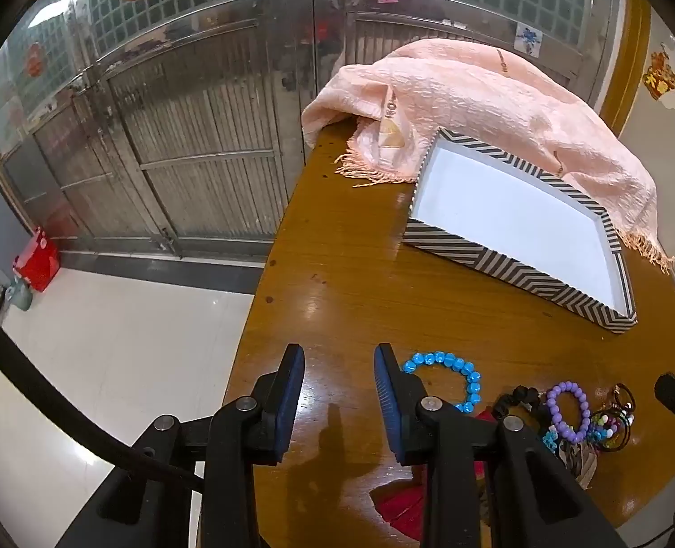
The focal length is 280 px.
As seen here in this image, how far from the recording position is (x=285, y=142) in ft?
2.504

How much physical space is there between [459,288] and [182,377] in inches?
44.53

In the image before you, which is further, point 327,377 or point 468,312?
point 468,312

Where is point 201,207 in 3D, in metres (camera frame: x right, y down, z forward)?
(-0.569, -0.279, 1.029)

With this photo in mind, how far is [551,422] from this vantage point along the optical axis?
0.156 meters

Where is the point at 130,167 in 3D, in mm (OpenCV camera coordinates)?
(-852, -445, 836)

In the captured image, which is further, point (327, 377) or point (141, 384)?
point (141, 384)

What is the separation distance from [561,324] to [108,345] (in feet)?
5.392

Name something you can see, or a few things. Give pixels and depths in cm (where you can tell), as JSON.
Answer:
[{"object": "blue bead bracelet", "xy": [468, 375]}, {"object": "purple bead bracelet", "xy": [564, 388]}, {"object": "peach fringed scarf", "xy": [475, 97], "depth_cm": 31.0}, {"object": "striped tray", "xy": [475, 254], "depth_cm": 24.0}, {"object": "brown table", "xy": [340, 249], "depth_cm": 27.6}, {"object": "white tiled floor", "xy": [116, 339], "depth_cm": 103.0}]

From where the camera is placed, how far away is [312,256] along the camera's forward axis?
0.890 ft

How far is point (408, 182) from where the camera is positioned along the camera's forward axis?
1.120 ft

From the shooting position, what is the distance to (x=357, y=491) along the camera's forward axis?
0.499 ft

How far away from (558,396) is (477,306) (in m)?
0.128

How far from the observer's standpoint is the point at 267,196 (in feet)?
3.126

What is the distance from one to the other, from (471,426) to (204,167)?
1.040 m

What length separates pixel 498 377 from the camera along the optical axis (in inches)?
7.77

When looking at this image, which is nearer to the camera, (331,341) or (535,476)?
(535,476)

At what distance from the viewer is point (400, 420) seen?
0.240 ft
